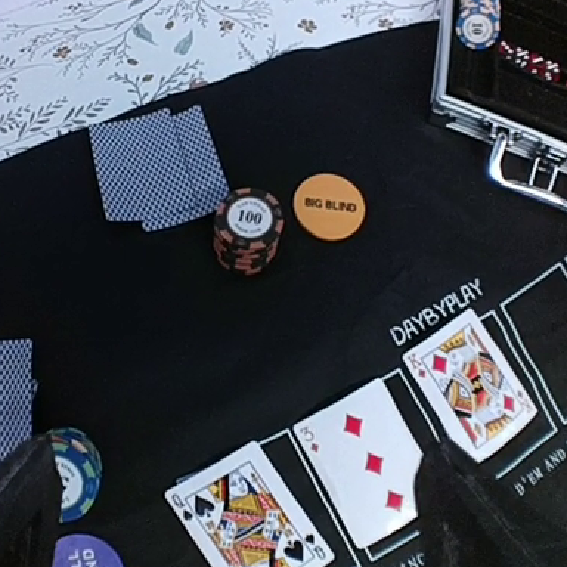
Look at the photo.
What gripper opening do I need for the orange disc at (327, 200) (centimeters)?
Around 4.7cm, I'd say.
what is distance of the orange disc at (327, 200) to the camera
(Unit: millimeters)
Roughly 331mm from the viewpoint.
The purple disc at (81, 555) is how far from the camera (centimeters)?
The purple disc at (81, 555) sits about 22.8cm away.
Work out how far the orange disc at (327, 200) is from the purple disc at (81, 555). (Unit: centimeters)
Just about 26.8cm.
